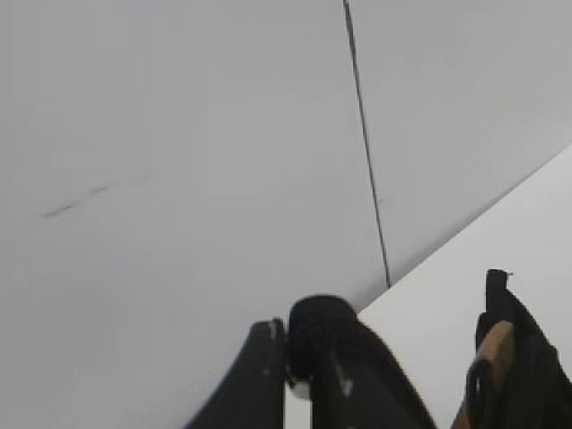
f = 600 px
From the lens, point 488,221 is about 24.9 inches away.
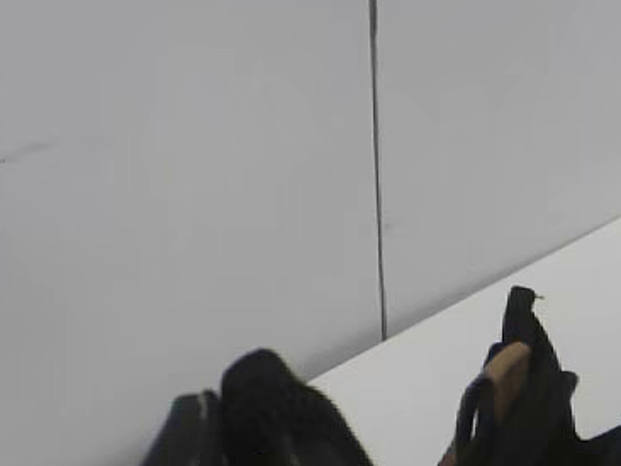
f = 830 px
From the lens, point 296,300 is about 22.5 inches away.
